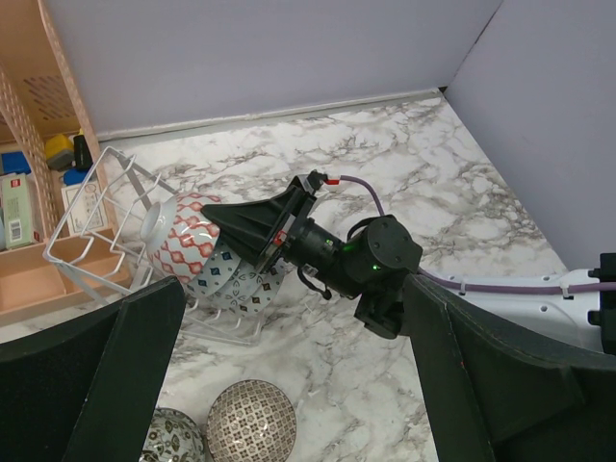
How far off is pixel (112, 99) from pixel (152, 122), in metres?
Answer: The distance is about 0.086 metres.
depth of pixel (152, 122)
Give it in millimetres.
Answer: Close to 724 millimetres.
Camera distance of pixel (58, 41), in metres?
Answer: Somewhere near 0.515 metres.
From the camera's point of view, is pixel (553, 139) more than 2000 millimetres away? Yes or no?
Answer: no
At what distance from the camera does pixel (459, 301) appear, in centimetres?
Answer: Pixel (459, 301) sits about 10.9 centimetres away.
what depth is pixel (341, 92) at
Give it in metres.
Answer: I'd estimate 0.867 metres.
